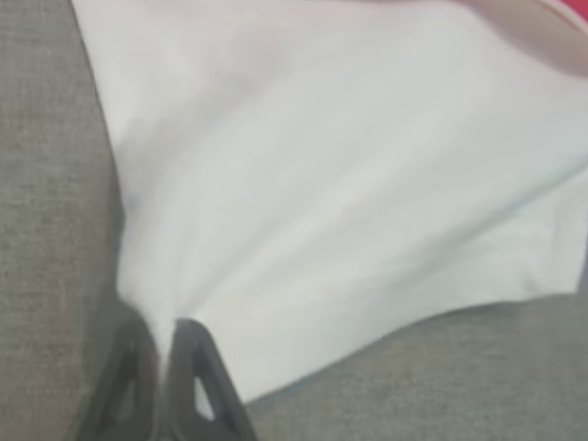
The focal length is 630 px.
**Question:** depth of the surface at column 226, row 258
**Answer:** 120 mm.

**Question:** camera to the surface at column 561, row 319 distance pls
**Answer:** 171 mm.

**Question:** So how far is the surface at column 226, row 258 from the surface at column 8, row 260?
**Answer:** 42 mm.

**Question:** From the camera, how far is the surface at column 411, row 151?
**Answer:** 150 mm.

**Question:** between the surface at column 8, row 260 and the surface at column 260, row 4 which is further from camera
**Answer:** The surface at column 260, row 4.

